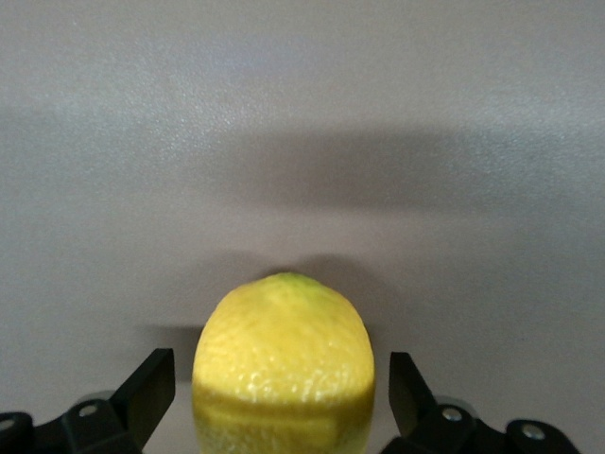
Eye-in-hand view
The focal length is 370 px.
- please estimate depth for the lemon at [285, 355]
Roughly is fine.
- Around 10 centimeters.
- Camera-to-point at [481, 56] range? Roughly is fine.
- Around 13 centimeters.
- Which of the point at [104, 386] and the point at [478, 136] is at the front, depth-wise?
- The point at [478, 136].
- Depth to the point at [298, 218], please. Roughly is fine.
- Around 15 centimeters.
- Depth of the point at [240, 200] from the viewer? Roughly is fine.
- Around 15 centimeters.
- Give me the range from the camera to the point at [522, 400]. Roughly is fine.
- Around 17 centimeters.
